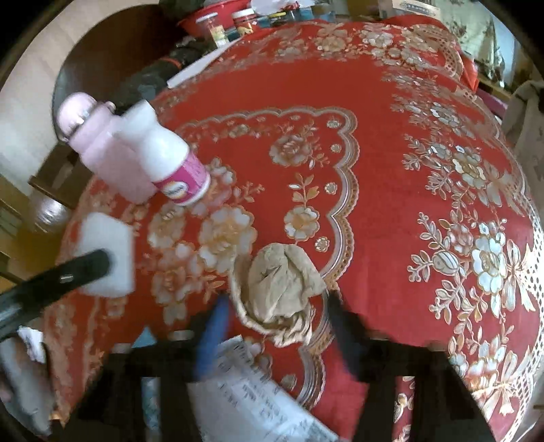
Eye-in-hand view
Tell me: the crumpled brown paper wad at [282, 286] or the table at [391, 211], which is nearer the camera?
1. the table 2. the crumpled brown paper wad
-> 2
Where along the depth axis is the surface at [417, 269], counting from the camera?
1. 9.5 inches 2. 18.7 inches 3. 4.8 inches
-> 3
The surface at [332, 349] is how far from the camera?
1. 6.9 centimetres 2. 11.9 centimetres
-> 2
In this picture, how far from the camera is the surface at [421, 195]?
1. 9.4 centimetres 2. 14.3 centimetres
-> 2
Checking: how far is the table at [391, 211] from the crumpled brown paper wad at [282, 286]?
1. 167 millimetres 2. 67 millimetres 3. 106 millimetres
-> 3
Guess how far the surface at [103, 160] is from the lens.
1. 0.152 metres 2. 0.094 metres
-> 1
